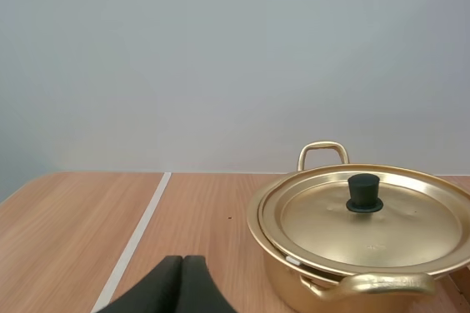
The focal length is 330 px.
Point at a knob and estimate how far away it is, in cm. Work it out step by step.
Position in the image: (362, 192)
Edges: (364, 173), (364, 212)
Size in the image = 212 - 173 = 39 px
True size ≈ 3.2 cm
Depth = focal length × true size / size in the image = 330 × 3.2 / 39 = 27.1 cm
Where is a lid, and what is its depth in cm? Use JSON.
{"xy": [380, 226], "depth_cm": 23.8}
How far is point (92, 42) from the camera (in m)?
0.412
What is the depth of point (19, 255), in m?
0.347
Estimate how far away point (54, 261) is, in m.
0.337
